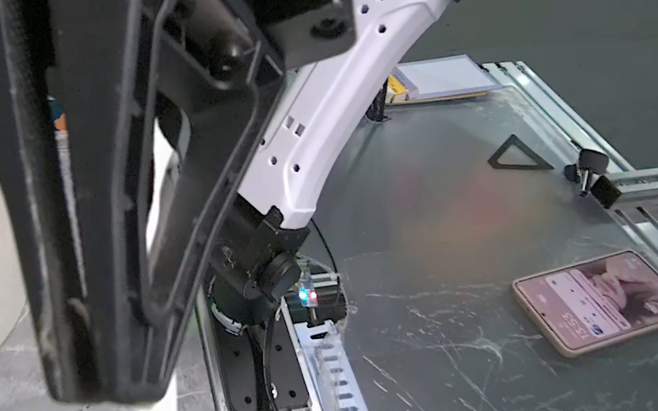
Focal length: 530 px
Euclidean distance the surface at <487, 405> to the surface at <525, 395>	1.6 inches
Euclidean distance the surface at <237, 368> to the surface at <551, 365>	11.9 inches
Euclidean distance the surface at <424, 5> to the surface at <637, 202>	21.2 inches
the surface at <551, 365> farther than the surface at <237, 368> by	4.6 inches
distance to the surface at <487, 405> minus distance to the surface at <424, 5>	7.4 inches
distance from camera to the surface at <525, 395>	22.8 inches
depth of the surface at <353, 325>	22.6 inches
